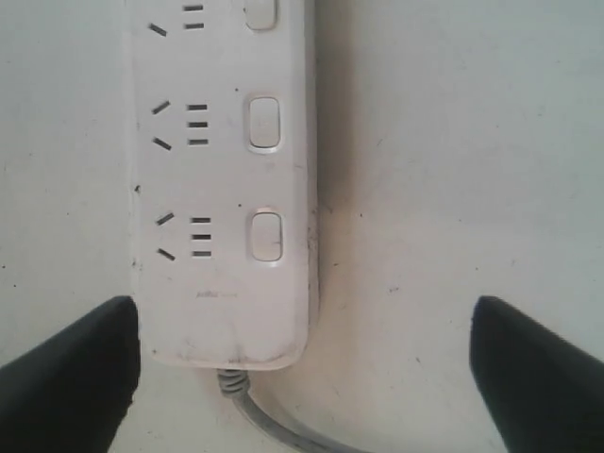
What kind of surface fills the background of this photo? It is a plain, flat, pale surface with a few specks on it.
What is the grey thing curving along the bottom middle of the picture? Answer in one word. Cable
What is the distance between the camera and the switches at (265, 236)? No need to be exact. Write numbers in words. sixteen centimetres
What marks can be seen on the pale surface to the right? It has small dark specks and faint smudges scattered across it.
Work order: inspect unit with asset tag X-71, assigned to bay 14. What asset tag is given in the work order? The asset tag in the work order is X-71.
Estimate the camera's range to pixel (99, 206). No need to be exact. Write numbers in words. twenty-one centimetres
